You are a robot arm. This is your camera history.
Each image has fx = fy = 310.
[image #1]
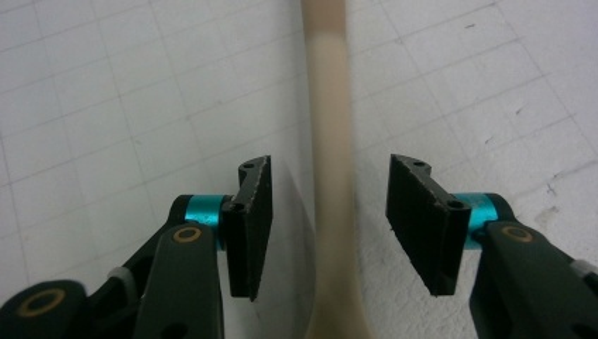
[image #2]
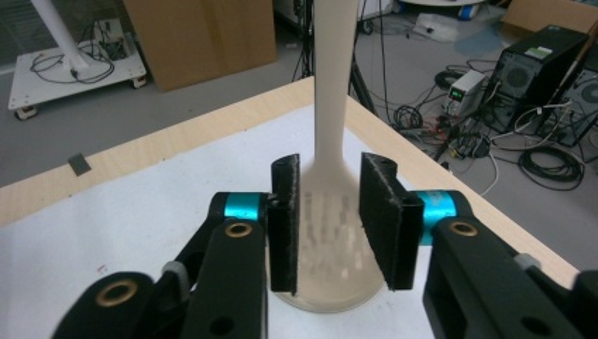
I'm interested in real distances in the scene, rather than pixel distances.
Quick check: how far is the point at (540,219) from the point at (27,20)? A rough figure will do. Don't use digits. Two thousand nine hundred forty-four millimetres.
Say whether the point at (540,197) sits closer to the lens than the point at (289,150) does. No.
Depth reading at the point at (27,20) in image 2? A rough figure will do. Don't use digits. One thousand nine hundred twenty-nine millimetres.
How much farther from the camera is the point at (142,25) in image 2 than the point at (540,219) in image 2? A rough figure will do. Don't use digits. Three hundred eighty-eight millimetres.
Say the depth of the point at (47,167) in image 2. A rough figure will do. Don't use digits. One thousand three hundred forty-seven millimetres.
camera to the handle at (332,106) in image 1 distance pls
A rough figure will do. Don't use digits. One hundred nineteen millimetres.
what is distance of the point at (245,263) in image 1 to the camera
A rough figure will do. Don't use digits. Sixty-nine millimetres.
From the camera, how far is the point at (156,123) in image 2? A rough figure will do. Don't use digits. One thousand five hundred forty-eight millimetres.
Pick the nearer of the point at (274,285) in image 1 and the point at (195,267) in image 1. The point at (195,267) in image 1.
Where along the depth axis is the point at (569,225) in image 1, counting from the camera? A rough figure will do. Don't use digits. One hundred twelve millimetres.
